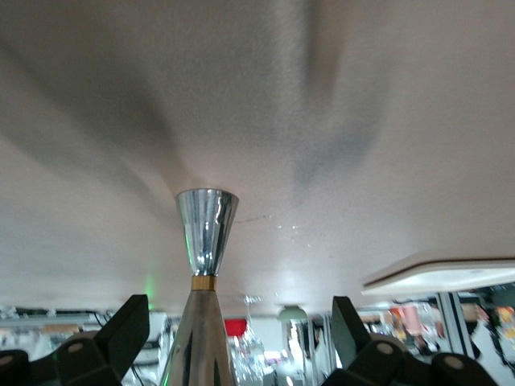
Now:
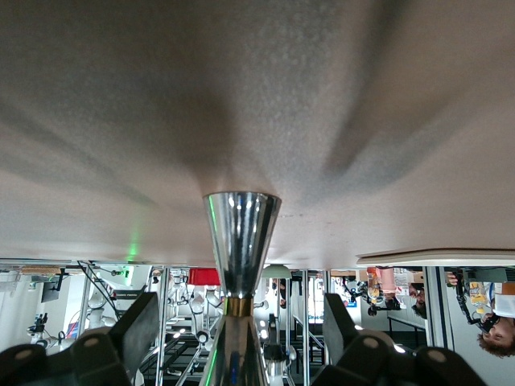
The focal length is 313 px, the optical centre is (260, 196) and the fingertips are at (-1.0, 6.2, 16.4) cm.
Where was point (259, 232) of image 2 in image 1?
[221, 223]
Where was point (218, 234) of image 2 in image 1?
[187, 230]
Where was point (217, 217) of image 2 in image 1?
[185, 214]
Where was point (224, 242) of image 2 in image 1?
[190, 233]
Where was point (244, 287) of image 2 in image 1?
[208, 267]
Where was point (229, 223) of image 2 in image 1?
[193, 216]
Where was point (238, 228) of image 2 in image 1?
[203, 220]
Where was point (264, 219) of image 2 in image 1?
[226, 212]
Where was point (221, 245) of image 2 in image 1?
[189, 237]
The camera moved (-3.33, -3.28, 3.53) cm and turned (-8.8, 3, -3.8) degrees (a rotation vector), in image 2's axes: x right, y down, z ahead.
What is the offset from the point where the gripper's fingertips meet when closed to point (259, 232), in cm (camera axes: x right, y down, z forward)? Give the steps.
In image 1: (221, 223)
Lens distortion: small
Corrected for the turn = (221, 223) rotated by (8.8, -3, 3.8) degrees = (204, 172)
Parallax in y = 172 - 232 = -60 px
Pixels from centre = 172 - 196 = -24 px
Depth = (focal length × move down - pixels from centre × move ahead) / parallax = (313 × (-3.28) - (-24) × 3.53) / (-60) = (-1026.64 - (-84.72)) / (-60) = -941.92 / (-60) = 15.7 cm
Right of the camera = (x - centre x) × depth / focal length = (259 - 260) × 15.7 / 313 = -0.1 cm
Down from the camera = (y - centre y) × depth / focal length = (232 - 196) × 15.7 / 313 = 1.8 cm
Offset = (right, down, depth) - fingertips = (-0.1, 1.8, 15.7) - (-1.0, 6.2, 16.4) = (0.9, -4.4, -0.7) cm
Is that point where the fingertips would close? no
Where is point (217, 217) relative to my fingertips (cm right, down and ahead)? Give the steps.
In image 1: (185, 214)
Lens distortion: small
Corrected for the turn = (185, 214) rotated by (8.8, -3, 3.8) degrees = (168, 160)
Parallax in y = 160 - 217 = -57 px
Pixels from centre = 160 - 196 = -36 px
Depth = (focal length × move down - pixels from centre × move ahead) / parallax = (313 × (-3.28) - (-36) × 3.53) / (-57) = (-1026.64 - (-127.08)) / (-57) = -899.56 / (-57) = 15.8 cm
Right of the camera = (x - centre x) × depth / focal length = (217 - 260) × 15.8 / 313 = -2.2 cm
Down from the camera = (y - centre y) × depth / focal length = (217 - 196) × 15.8 / 313 = 1.1 cm
Offset = (right, down, depth) - fingertips = (-2.2, 1.1, 15.8) - (-1.0, 6.2, 16.4) = (-1.2, -5.1, -0.6) cm
Is that point where the fingertips would close? no
